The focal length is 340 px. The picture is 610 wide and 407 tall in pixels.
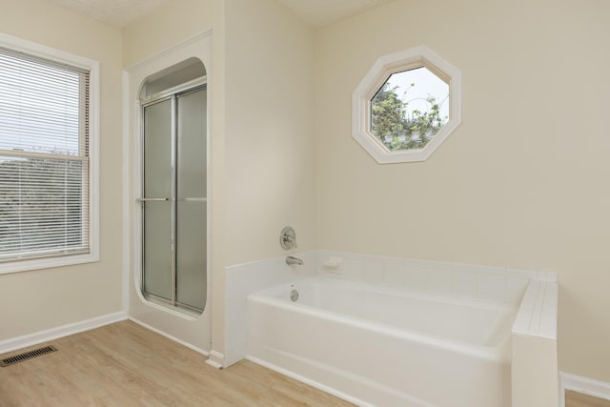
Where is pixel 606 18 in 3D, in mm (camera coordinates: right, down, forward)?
(1662, -1019, 1875)

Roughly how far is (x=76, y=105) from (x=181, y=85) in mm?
884

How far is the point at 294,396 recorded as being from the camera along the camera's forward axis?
1.89 m

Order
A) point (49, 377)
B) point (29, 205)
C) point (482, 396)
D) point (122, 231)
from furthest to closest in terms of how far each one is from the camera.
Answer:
point (122, 231), point (29, 205), point (49, 377), point (482, 396)

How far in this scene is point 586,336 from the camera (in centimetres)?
194

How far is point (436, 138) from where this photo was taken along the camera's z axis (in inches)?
94.0

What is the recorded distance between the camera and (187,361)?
2260 mm

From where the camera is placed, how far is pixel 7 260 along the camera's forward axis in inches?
94.0

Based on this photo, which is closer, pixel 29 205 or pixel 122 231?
pixel 29 205

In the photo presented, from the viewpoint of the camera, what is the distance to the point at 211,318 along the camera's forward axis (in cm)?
233

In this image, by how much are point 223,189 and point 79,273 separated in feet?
5.08

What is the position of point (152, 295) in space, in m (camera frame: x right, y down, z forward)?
(-1.31, 0.79, 2.93)

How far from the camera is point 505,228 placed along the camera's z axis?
217 cm

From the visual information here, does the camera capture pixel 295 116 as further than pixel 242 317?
Yes

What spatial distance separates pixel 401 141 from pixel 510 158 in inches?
29.1

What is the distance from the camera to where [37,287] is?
2.53 metres

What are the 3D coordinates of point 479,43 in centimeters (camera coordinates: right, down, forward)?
(115, -105, 223)

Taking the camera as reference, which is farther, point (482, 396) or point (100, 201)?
point (100, 201)

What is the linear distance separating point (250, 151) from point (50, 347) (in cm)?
200

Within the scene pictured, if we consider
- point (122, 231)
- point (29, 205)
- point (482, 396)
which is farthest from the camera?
point (122, 231)

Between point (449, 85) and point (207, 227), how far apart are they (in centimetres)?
196

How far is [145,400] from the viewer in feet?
6.00

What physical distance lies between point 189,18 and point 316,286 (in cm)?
222
